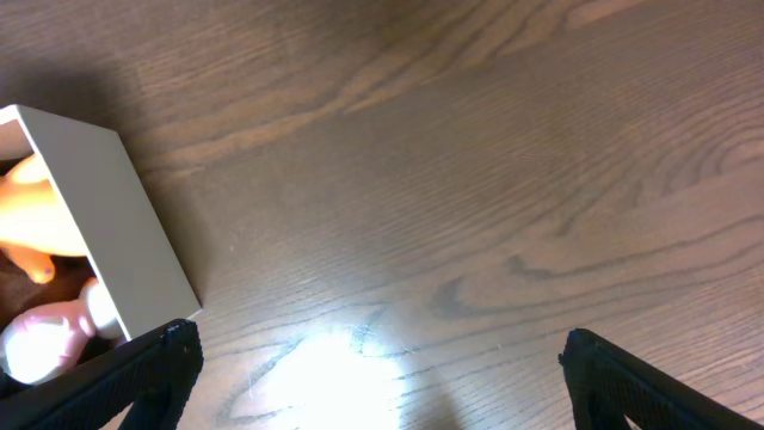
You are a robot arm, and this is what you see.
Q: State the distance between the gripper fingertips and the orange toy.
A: Roughly 32.8 centimetres.
